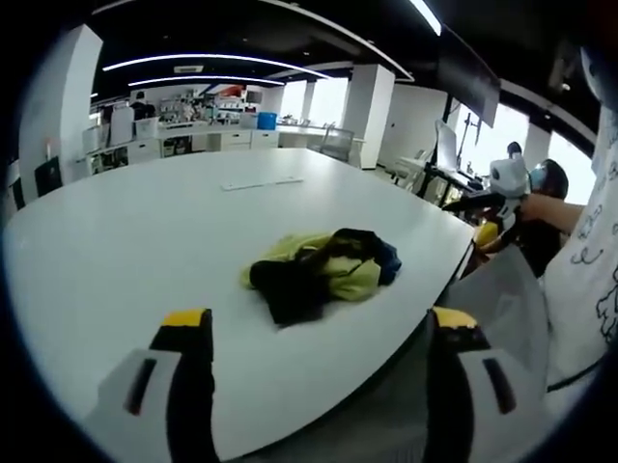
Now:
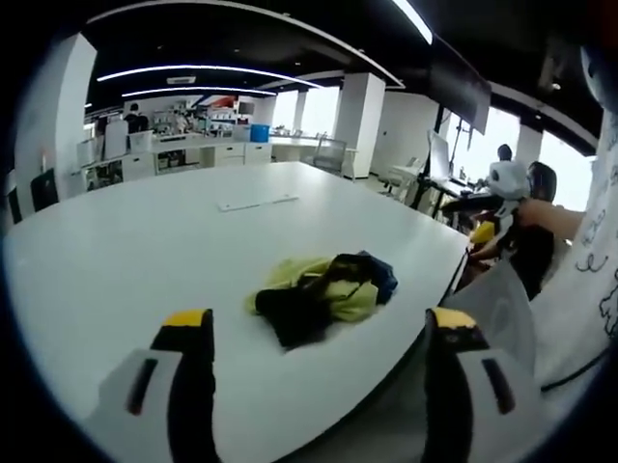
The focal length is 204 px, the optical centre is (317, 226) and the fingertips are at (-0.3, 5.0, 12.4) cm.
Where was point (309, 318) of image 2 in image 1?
[306, 295]
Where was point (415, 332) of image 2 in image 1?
[417, 319]
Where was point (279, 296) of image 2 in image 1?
[275, 269]
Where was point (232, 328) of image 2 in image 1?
[227, 306]
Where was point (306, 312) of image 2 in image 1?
[303, 288]
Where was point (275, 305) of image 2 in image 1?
[270, 278]
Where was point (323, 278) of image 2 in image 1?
[322, 251]
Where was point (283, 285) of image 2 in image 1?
[280, 257]
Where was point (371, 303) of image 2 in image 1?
[373, 282]
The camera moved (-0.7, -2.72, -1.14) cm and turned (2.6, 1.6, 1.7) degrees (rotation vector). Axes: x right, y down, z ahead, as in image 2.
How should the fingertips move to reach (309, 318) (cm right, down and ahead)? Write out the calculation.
In image 1: (306, 295)
Lens distortion: too large to triangulate
Depth by eye ≈ 27.2 cm
Right of the camera ≈ -1.1 cm
Down from the camera ≈ 13.3 cm
From the fingertips = (right, down, depth) − fingertips = (-1.1, 13.3, 27.2) − (-0.3, 5.0, 12.4) = (-0.8, 8.3, 14.8) cm
Is that point where the fingertips would close? no
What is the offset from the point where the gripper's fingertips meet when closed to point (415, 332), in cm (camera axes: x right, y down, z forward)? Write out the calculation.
In image 1: (417, 319)
Lens distortion: too large to triangulate
Depth by eye ≈ 28.2 cm
Right of the camera ≈ 16.7 cm
Down from the camera ≈ 18.0 cm
From the fingertips = (right, down, depth) − fingertips = (16.7, 18.0, 28.2) − (-0.3, 5.0, 12.4) = (17.0, 13.0, 15.8) cm
Is that point where the fingertips would close? no
